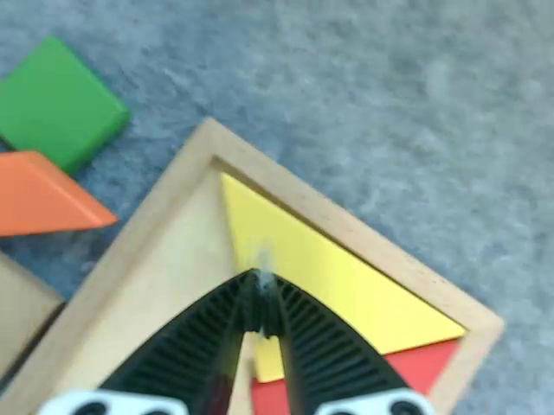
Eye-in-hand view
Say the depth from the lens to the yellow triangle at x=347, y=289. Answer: I'd estimate 5.0 inches.
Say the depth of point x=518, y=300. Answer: I'd estimate 5.4 inches.
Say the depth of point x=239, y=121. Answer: I'd estimate 5.4 inches.
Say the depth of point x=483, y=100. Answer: I'd estimate 5.5 inches.
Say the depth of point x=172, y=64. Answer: I'd estimate 5.4 inches.
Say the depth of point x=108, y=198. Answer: I'd estimate 5.3 inches.
